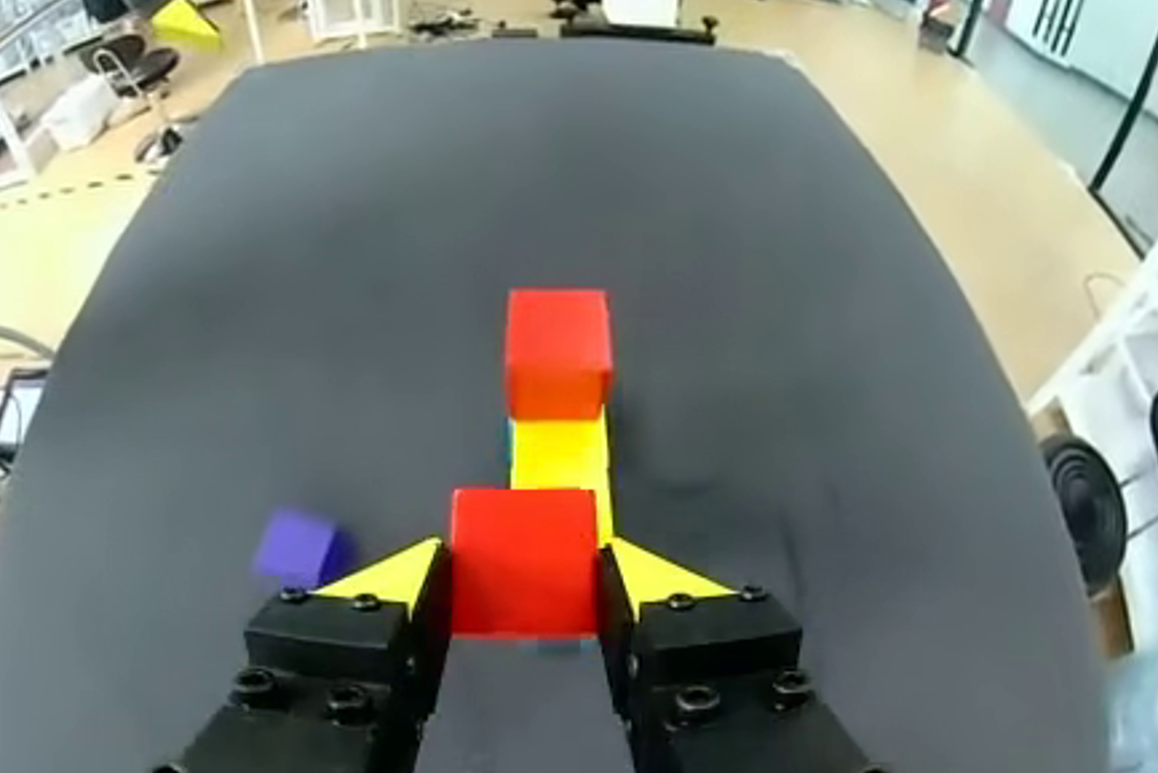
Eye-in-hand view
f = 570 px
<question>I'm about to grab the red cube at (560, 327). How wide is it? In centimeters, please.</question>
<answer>3.0 cm</answer>
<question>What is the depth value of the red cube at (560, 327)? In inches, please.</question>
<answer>6.6 in</answer>
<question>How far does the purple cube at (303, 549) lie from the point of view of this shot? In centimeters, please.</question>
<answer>20.7 cm</answer>
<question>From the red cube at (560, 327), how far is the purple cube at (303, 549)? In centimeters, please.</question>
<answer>14.3 cm</answer>
